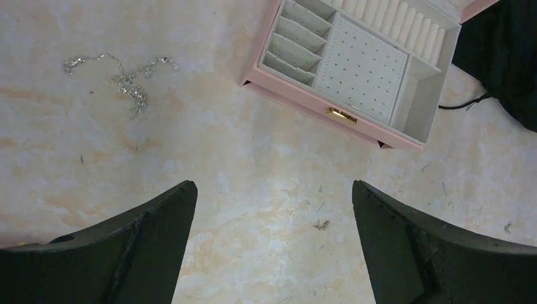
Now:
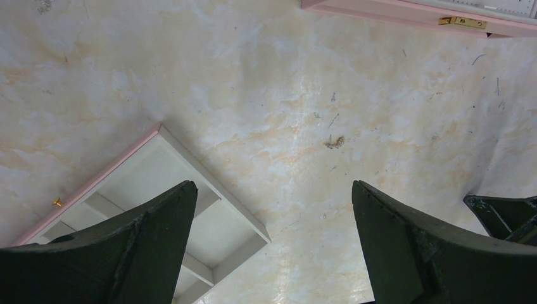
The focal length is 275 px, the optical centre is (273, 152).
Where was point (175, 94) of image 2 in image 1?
[205, 178]
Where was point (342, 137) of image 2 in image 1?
[328, 221]
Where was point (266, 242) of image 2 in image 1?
out of view
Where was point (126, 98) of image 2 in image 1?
[170, 178]
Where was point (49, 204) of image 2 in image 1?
hidden
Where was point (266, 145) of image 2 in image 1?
[268, 223]
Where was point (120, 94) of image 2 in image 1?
[166, 175]
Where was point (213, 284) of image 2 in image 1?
out of view
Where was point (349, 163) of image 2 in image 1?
[334, 244]
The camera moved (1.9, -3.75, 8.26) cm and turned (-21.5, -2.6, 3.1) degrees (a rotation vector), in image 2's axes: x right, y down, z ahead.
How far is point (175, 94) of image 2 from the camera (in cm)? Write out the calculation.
In image 1: (205, 178)
Lens distortion: small
With the camera's turn undone = (205, 178) rotated by (21.5, 2.6, -3.1) degrees = (215, 76)
Parallax in x = 215 - 175 = 40 px
Pixels from centre = 215 - 273 = -58 px
Depth = (focal length * move right - pixels from centre * move ahead) / parallax = (275 * 1.9 - (-58) * 8.26) / 40 = (522.5 - (-479.08)) / 40 = 1001.58 / 40 = 25.0 cm
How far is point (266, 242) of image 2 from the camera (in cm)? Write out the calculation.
In image 1: out of view, so can't triangulate
Estimated depth ~ 29.4 cm
